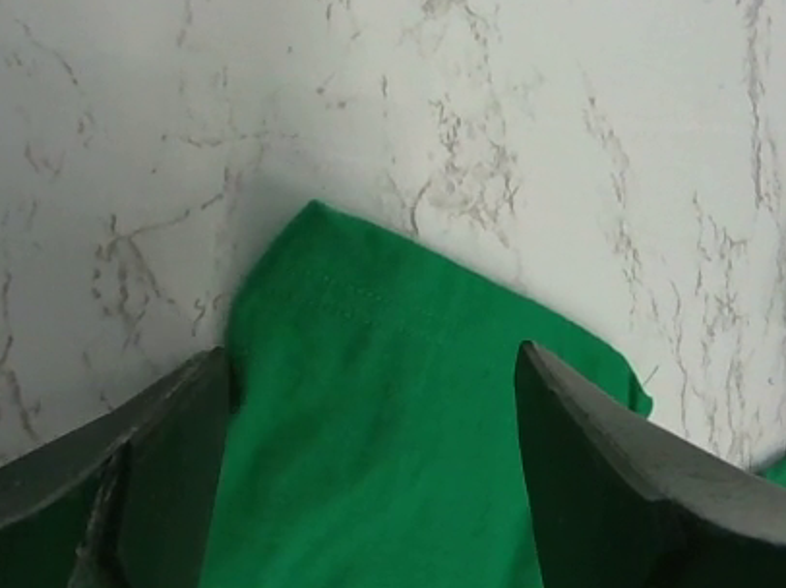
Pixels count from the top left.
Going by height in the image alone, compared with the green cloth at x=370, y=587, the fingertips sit higher.
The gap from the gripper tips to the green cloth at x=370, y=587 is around 0.071 metres.
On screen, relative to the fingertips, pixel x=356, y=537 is lower.
